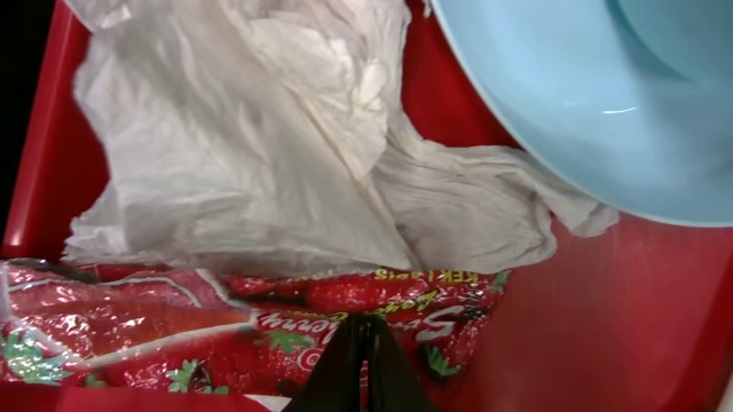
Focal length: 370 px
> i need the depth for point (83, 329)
9.3 centimetres
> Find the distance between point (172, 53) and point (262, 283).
6.1 centimetres
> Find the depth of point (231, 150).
8.9 centimetres
